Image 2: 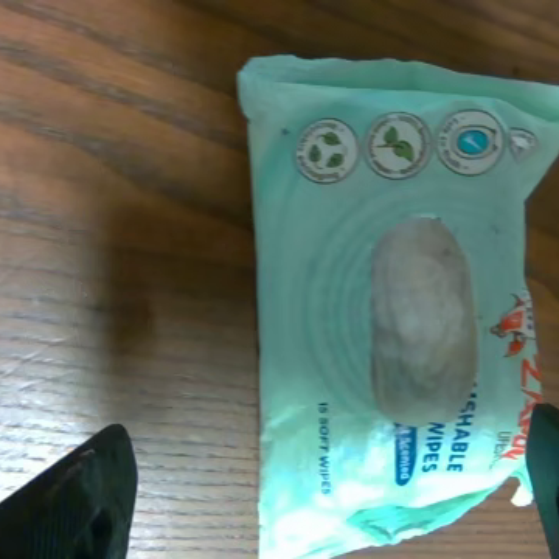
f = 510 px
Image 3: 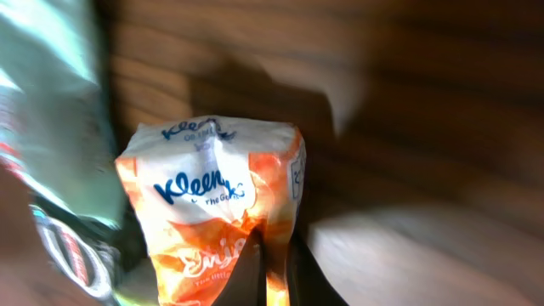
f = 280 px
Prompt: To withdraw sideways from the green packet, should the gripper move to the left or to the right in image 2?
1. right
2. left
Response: 2.

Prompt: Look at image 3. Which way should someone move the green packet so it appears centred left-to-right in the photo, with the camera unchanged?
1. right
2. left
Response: 1.

